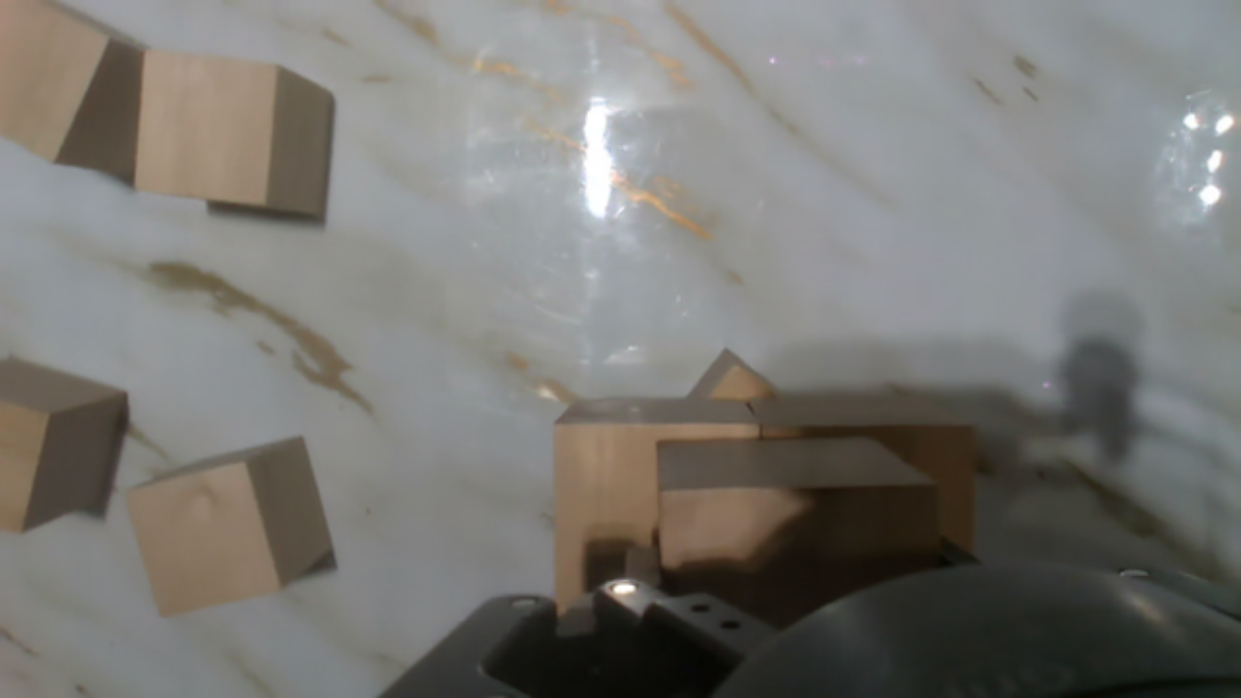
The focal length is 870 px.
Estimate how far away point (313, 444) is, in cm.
37.0
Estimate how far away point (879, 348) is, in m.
0.35
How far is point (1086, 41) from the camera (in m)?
0.34
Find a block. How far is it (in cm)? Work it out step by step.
Pixel: (225, 516)
Endpoints: (211, 458), (249, 596)
Span in the image = sqrt((249 - 211)**2 + (596 - 458)**2) = 143 px
Real span ~ 5.3 cm
Distance from the camera = focal length * real span / span in the image = 870 * 5.3 / 143 = 32.2 cm
